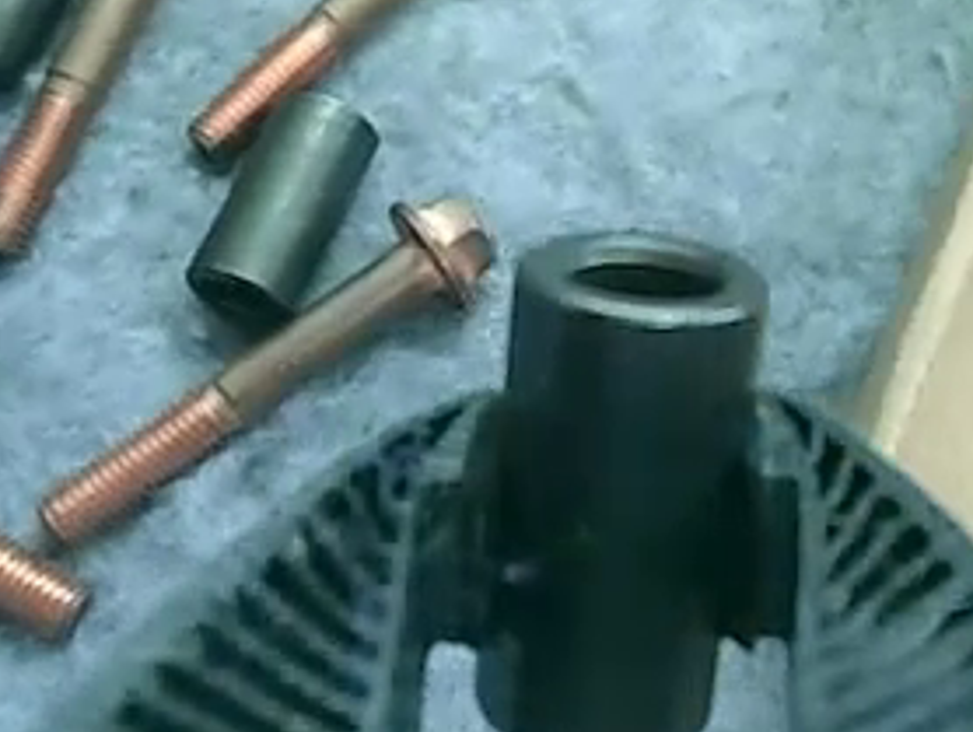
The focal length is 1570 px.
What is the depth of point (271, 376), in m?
0.24
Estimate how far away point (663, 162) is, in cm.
27.0
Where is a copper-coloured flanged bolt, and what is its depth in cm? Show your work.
Location: (442, 250)
Edges: (49, 494), (479, 224)
Size in the image = √((479 - 49)² + (494 - 224)²) = 508 px
Real size ≈ 7.2 cm
Depth = focal length · real size / size in the image = 1570 · 7.2 / 508 = 22.3 cm
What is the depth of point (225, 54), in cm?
27.0
